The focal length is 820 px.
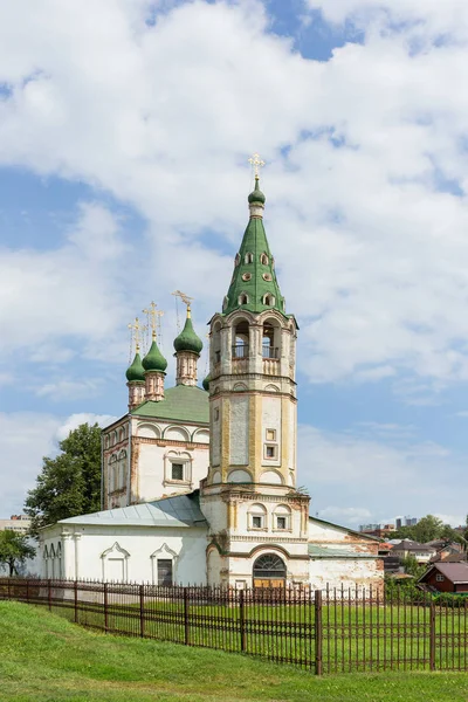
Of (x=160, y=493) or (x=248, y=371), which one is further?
(x=160, y=493)

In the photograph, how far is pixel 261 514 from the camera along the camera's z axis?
33438 millimetres

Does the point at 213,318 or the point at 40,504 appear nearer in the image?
the point at 213,318

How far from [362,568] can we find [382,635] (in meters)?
22.8

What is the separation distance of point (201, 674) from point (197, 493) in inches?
938

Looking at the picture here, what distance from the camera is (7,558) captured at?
179 feet

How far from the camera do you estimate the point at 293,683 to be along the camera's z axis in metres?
12.6

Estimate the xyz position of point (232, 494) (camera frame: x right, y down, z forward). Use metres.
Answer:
(-0.07, 5.76, 33.00)

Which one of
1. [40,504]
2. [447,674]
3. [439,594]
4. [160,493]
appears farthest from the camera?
[40,504]

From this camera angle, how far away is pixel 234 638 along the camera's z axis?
50.7ft

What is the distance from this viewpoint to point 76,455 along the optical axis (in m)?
53.3

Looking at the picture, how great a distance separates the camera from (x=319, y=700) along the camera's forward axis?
11.2m

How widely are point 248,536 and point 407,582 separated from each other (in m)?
25.1

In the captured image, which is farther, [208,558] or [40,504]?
[40,504]

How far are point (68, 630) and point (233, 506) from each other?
49.0 feet

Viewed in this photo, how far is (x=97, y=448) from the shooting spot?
2090 inches

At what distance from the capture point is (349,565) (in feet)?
116

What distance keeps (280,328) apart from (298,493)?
7.06 m

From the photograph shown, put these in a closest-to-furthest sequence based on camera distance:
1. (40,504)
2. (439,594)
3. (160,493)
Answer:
(439,594) → (160,493) → (40,504)

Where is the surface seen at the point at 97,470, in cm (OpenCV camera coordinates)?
(-865, 761, 5212)

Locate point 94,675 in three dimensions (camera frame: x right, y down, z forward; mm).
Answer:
(-2278, 5290, 13383)

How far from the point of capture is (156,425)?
145 ft

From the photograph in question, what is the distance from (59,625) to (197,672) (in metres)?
6.35
